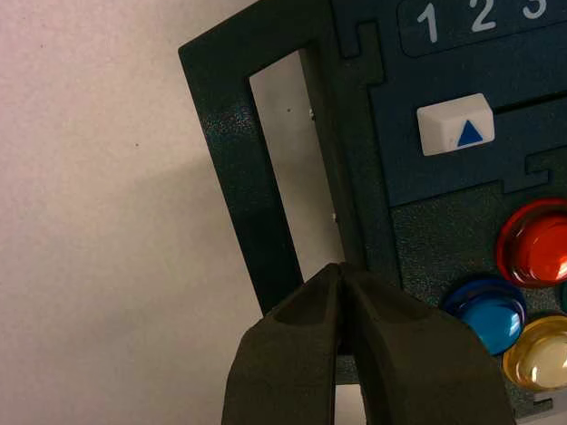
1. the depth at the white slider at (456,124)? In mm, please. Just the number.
106
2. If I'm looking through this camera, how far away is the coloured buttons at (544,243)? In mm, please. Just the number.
123
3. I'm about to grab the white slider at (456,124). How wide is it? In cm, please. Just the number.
1.4
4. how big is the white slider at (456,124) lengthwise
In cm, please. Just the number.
2.0
